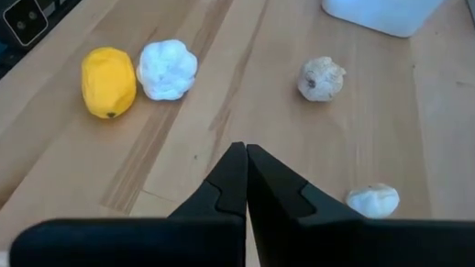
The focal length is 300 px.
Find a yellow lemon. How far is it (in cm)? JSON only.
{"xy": [108, 83], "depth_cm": 25.4}
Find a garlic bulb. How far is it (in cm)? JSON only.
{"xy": [322, 72], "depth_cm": 28.1}
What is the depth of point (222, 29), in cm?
36.8
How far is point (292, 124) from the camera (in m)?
0.29
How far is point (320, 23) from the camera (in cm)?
38.8
